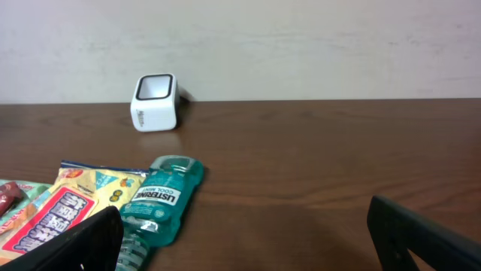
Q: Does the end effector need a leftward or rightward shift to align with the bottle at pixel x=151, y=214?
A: left
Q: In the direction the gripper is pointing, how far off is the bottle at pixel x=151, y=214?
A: around 13.0cm
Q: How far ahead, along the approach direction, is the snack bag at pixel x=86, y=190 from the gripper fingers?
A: around 17.0cm
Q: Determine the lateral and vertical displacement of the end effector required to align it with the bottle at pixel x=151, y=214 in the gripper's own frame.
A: left 9.4cm, then down 11.6cm
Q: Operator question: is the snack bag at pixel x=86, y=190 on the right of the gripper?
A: no
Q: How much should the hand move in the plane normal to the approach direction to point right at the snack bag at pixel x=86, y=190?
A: left 19.0cm, then down 11.7cm
